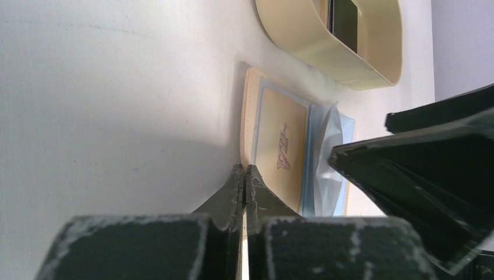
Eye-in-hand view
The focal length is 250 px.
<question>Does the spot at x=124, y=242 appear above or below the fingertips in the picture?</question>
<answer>Below.</answer>
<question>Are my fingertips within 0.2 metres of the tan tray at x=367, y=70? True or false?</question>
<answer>True.</answer>
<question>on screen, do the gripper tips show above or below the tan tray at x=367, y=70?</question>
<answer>Below.</answer>
